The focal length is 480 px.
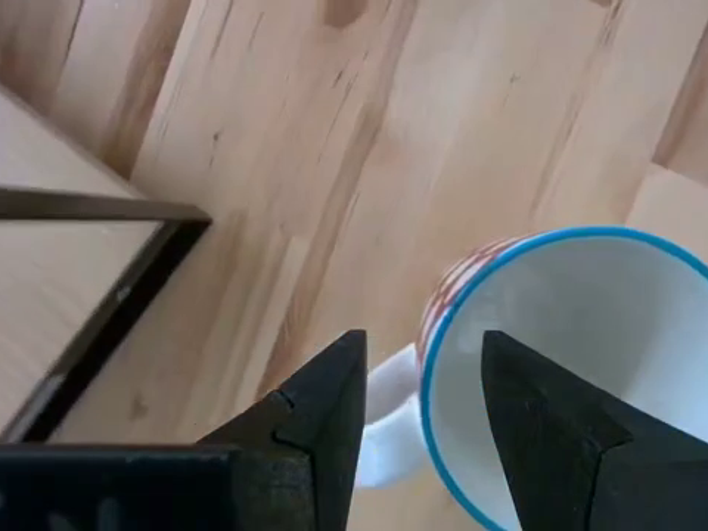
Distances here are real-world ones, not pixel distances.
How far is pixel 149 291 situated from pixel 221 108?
0.291ft

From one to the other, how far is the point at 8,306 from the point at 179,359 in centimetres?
7.1

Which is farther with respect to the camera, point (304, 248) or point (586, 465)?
point (304, 248)

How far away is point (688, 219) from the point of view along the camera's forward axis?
210mm

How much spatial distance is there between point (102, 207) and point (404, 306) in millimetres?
132

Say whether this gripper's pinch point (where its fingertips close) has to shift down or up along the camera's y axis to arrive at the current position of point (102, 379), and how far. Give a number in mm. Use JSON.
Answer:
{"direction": "down", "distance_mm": 34}

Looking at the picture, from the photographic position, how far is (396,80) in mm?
215

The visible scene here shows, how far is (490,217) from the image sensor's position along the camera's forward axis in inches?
8.50

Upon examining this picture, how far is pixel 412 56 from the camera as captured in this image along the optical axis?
0.214 meters

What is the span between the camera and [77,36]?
0.732 feet

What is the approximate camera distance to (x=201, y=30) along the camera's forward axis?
219 mm

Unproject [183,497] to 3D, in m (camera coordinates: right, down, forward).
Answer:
(-0.012, 0.017, 0.035)

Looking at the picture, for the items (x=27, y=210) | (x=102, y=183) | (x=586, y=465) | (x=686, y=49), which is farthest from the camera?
(x=686, y=49)

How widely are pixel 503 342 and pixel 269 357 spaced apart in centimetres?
15.2

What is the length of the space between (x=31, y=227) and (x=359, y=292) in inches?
5.11

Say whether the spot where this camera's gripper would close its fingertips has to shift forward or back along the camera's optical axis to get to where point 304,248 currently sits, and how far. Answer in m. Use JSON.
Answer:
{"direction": "forward", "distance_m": 0.114}

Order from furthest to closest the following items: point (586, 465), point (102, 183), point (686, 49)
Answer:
point (686, 49), point (102, 183), point (586, 465)

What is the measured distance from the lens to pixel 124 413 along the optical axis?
23.3cm

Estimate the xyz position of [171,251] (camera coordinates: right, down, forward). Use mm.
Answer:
(-79, -6, 216)

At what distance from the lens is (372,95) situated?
0.709ft

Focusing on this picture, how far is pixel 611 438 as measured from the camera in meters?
0.058

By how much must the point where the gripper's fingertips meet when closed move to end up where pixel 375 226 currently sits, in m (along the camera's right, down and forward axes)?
(-0.008, -0.038, 0.111)

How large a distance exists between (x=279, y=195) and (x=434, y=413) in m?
0.137

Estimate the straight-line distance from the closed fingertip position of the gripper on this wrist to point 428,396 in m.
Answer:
0.013

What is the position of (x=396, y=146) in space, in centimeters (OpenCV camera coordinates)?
(2.0, -5.4, 21.7)

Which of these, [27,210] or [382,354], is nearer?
[27,210]

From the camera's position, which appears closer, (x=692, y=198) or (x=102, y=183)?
(x=102, y=183)
